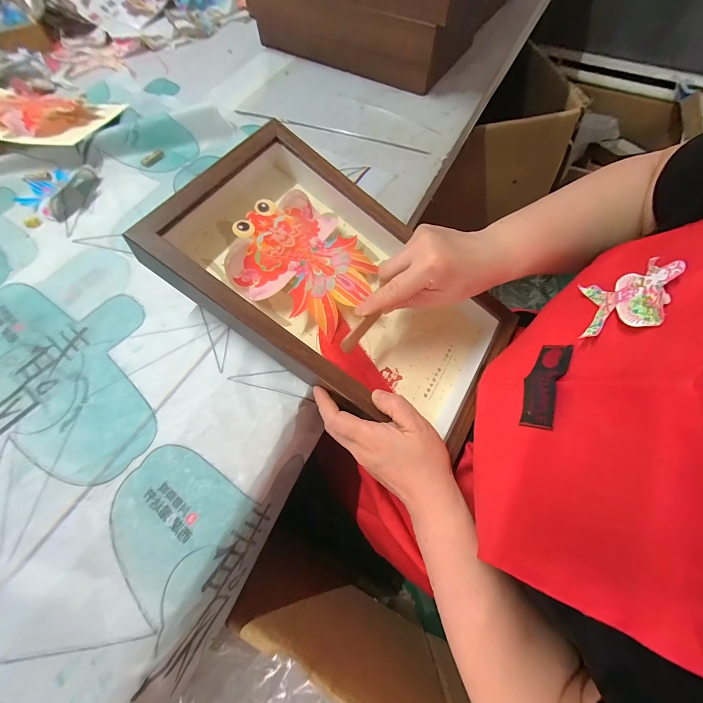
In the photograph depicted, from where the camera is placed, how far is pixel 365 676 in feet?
1.027

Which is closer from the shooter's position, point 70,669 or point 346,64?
point 70,669

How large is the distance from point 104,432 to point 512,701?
0.394m

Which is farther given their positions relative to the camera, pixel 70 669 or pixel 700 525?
pixel 70 669

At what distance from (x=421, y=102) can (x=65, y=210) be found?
55.2cm

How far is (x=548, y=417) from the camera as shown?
20.8 centimetres

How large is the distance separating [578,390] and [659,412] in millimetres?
41

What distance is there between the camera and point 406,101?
19.74 inches

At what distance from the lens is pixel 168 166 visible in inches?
18.35

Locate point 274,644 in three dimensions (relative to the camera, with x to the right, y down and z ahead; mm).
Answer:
(-74, 280, 296)

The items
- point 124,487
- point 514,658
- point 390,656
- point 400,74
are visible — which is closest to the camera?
point 514,658

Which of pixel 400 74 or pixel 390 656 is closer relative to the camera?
pixel 390 656

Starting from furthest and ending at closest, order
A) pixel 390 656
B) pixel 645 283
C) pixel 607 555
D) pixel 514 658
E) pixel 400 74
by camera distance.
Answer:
pixel 400 74 → pixel 390 656 → pixel 514 658 → pixel 645 283 → pixel 607 555

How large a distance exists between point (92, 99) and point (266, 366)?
2.010 feet

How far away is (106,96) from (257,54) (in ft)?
0.932

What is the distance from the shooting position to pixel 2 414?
30.4 centimetres

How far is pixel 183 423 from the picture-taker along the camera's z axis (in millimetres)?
296

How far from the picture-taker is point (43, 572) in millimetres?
248

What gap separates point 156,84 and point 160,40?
17.5 cm

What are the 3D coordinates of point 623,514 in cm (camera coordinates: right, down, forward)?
(13.8, 8.3, 15.7)

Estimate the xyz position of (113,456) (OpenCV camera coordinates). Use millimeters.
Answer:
(-221, 97, 286)

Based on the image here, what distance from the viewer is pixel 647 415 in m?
0.161

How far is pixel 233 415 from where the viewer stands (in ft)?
0.974
